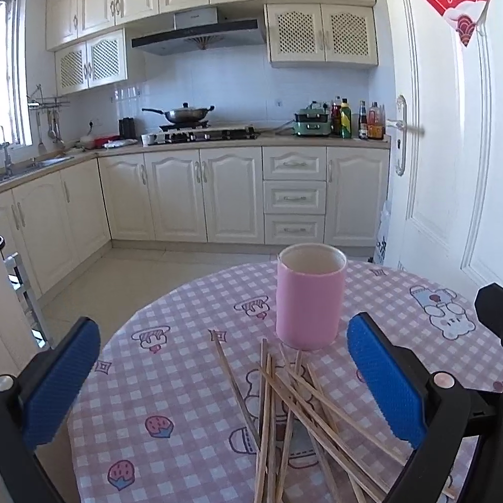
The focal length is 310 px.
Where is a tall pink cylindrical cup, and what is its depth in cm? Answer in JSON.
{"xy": [312, 318], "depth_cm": 33.1}
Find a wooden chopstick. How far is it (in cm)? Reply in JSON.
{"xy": [237, 394], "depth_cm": 27.8}
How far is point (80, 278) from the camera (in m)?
1.949
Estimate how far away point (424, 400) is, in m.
0.060
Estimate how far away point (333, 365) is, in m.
0.319
